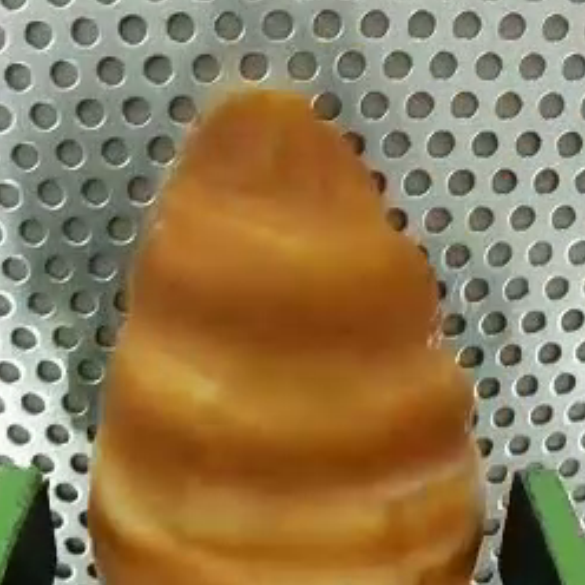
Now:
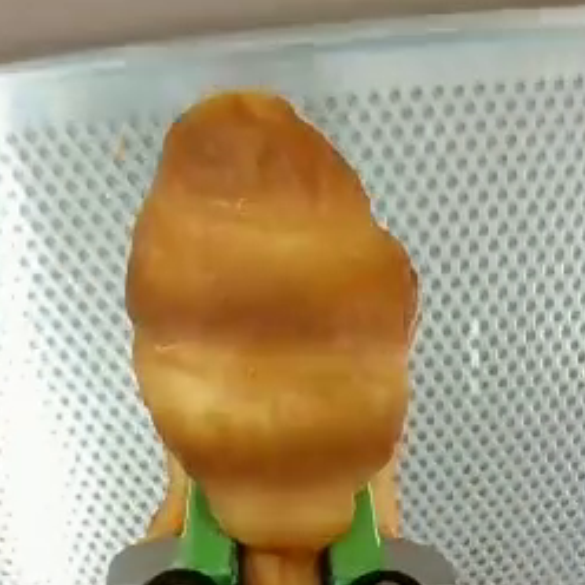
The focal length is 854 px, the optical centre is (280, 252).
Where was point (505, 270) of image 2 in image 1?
[485, 240]
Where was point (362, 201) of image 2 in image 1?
moved
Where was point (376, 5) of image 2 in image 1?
out of view
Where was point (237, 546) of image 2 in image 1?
on the gripper
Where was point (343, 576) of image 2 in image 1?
on the gripper
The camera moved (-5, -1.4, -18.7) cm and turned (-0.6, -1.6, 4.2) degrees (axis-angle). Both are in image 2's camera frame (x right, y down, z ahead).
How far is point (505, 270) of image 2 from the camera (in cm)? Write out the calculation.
Same point in image 1: (485, 240)
Lens distortion: too large to triangulate
Depth by eye ≈ 34.0 cm
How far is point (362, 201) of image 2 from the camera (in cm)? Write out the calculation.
Same point in image 1: it moved, so can't triangulate
Depth by eye ≈ 12.2 cm
